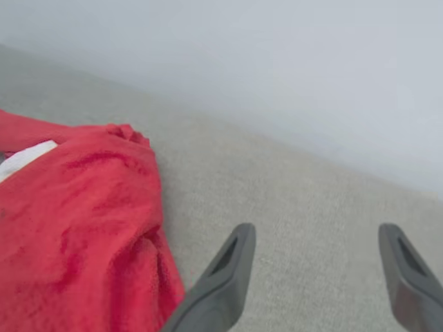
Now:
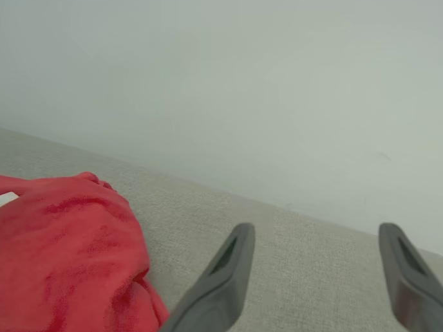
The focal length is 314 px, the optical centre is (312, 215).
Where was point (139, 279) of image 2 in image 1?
[150, 235]
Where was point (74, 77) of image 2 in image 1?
[125, 6]
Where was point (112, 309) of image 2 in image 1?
[115, 266]
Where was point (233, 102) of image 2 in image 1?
[278, 32]
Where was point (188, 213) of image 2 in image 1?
[215, 161]
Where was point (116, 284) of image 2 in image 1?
[123, 241]
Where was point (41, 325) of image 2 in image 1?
[57, 276]
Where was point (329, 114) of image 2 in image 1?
[384, 45]
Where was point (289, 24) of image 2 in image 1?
out of view
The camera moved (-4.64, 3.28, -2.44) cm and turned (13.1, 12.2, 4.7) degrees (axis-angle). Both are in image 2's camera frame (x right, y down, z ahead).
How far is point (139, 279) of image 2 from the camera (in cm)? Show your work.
In image 1: (150, 235)
Lens distortion: small
Corrected for the turn = (150, 235) rotated by (-13.1, -12.2, -4.7) degrees = (47, 338)
Parallax in x = 47 - 139 = -92 px
Pixels from centre = 47 - 312 = -265 px
Depth = (focal length · move right - pixels from centre · move ahead) / parallax = (314 · (-4.64) - (-265) · (-2.44)) / (-92) = (-1456.96 - 646.6) / (-92) = -2103.56 / (-92) = 22.9 cm
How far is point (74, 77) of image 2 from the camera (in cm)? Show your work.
In image 1: (125, 6)
Lens distortion: too large to triangulate
Depth by eye ≈ 56.4 cm
